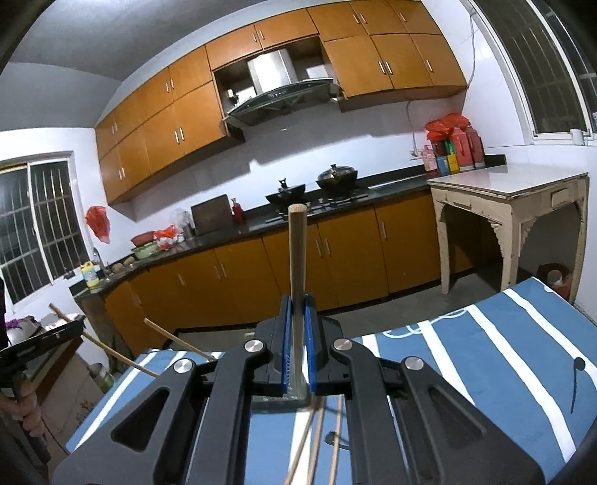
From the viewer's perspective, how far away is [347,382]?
0.065 metres

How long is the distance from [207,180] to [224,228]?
0.529m

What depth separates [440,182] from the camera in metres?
1.092

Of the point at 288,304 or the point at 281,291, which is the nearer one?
the point at 288,304

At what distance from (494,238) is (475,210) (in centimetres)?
92.4

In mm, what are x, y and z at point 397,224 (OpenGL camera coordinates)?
(647, 114, -1403)

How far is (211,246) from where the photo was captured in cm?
159.9

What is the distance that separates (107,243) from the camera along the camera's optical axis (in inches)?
71.92

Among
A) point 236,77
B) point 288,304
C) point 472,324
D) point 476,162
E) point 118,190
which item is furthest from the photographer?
point 118,190

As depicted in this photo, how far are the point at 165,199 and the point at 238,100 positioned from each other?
1.286 m

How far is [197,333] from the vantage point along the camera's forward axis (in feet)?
6.153

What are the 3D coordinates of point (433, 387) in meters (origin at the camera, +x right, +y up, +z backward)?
(0.043, -0.046, -0.053)

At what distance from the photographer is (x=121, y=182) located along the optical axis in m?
1.782

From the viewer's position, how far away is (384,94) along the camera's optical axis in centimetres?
140.5

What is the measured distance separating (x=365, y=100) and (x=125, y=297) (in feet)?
8.086

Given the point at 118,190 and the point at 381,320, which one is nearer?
the point at 381,320

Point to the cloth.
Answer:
(364,440)

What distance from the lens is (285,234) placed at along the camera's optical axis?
1.515 m
